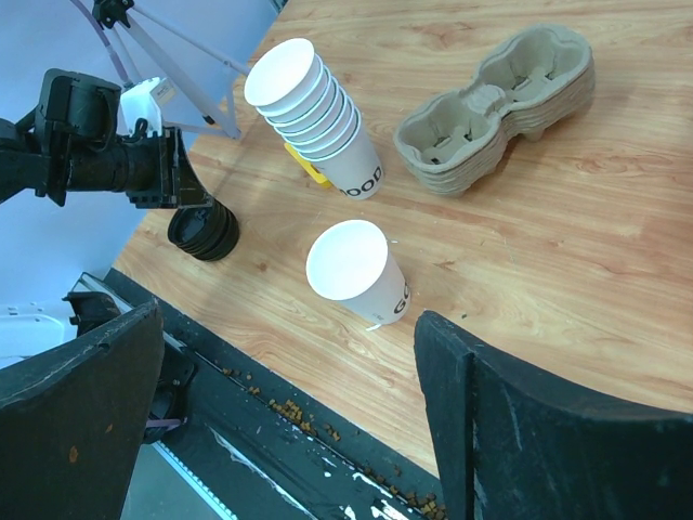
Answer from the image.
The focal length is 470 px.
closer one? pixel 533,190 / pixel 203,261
pixel 533,190
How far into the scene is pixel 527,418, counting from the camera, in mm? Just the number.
74
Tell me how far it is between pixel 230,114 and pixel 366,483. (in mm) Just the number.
615
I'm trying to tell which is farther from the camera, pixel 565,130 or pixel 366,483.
pixel 565,130
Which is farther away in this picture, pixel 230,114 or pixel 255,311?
pixel 230,114
